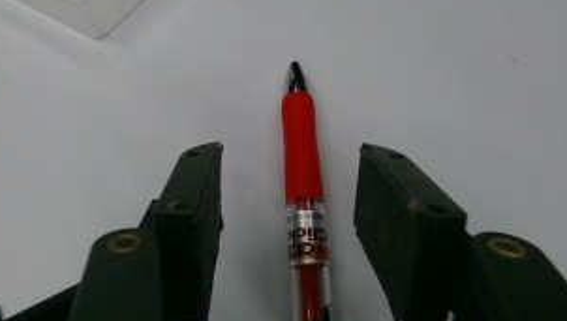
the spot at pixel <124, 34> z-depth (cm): 16.0
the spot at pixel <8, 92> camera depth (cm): 14.6
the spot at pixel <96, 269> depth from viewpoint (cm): 6.0
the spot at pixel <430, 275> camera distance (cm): 7.4
